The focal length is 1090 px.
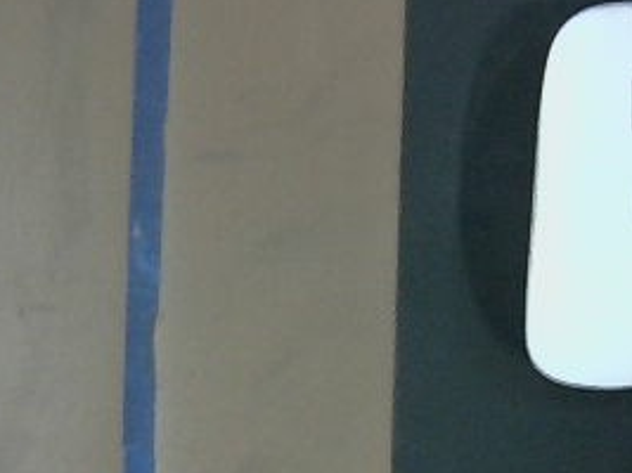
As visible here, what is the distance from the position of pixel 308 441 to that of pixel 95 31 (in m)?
0.14

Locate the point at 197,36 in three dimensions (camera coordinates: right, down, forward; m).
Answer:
(-0.034, -0.057, 0.320)

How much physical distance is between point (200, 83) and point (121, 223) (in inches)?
1.87

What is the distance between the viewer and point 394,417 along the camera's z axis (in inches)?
13.50

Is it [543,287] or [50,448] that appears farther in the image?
[50,448]

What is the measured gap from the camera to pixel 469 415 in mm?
343

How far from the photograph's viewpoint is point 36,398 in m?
0.34

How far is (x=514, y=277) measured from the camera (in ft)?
1.10

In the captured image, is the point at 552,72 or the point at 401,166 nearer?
the point at 552,72

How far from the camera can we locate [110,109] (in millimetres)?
323

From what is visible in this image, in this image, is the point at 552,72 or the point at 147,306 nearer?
the point at 552,72

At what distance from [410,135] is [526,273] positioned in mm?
56

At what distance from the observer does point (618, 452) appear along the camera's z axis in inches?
13.65

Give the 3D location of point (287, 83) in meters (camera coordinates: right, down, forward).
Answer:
(-0.008, -0.044, 0.323)

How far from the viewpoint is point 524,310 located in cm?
33.7

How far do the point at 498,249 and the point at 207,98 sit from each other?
98mm

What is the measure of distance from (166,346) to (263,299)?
3.3 cm

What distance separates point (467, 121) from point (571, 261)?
0.05 meters

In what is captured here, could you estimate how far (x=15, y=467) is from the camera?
0.34 m

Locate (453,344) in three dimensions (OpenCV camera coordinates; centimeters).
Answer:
(4.3, 3.4, 33.9)

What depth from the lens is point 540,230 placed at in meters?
0.31
